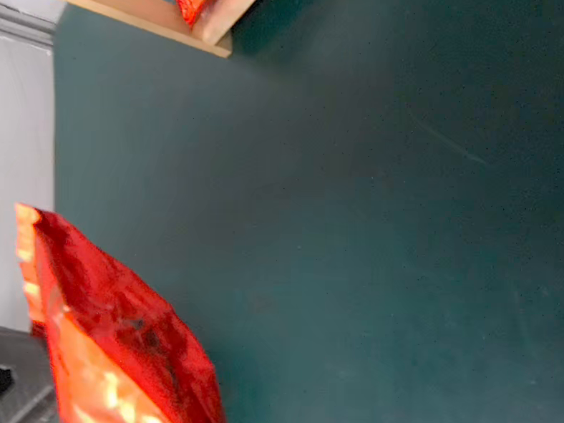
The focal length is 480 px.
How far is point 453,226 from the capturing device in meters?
0.213

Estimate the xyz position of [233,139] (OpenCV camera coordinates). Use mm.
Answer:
(-36, -45, 341)

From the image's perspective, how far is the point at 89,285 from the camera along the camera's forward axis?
0.130 metres

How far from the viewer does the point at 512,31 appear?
210 millimetres

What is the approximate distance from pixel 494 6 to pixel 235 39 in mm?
187

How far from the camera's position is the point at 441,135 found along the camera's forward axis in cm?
22.5

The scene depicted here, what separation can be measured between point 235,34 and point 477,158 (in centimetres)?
21.2

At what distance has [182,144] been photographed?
15.54 inches

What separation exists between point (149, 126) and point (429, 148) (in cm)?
29.1

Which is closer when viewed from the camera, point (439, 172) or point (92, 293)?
point (92, 293)

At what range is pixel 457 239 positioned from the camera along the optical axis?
210 millimetres

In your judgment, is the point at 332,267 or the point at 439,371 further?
the point at 332,267

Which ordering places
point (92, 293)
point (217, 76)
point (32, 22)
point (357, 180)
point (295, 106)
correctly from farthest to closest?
point (32, 22)
point (217, 76)
point (295, 106)
point (357, 180)
point (92, 293)

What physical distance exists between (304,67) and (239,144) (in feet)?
0.218

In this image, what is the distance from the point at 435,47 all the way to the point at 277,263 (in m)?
0.130

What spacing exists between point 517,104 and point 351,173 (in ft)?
0.259

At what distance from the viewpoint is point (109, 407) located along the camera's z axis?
11.2 centimetres

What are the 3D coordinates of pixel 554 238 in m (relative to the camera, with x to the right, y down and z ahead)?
(0.094, 0.011, 0.185)

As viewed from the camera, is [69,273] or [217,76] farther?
[217,76]

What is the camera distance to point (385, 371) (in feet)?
0.731

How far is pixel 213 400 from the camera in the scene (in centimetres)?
12.7

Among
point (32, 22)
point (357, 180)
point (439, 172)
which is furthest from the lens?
point (32, 22)

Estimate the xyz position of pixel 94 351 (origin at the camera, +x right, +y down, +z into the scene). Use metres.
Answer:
(-0.048, 0.033, 0.114)
